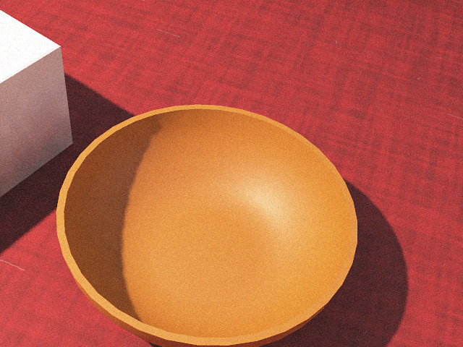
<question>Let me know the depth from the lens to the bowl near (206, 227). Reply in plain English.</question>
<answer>It's about 30.4 centimeters away.</answer>
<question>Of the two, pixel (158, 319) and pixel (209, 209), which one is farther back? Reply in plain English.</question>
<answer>The more distant is pixel (209, 209).</answer>
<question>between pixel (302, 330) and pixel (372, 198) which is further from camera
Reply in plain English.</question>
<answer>Pixel (372, 198) is further away.</answer>
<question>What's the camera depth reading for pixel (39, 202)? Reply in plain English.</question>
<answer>The camera is 30.8 centimeters from pixel (39, 202).</answer>
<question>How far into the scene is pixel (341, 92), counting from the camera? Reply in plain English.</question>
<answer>It's 38.5 centimeters away.</answer>
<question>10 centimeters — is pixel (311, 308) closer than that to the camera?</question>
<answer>no</answer>
